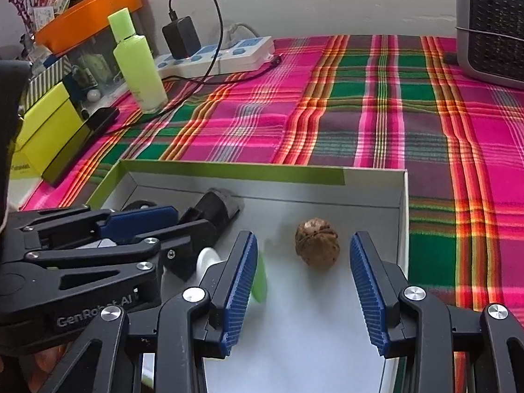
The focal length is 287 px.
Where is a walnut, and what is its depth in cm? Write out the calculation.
Location: (317, 242)
Endpoints: (295, 244), (339, 244)
Apparent size = 339 - 295 = 44 px
True size ≈ 2.3 cm
Depth = focal length × true size / apparent size = 287 × 2.3 / 44 = 15.0 cm
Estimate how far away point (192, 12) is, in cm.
52.6
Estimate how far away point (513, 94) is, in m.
0.248
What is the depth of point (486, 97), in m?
0.252
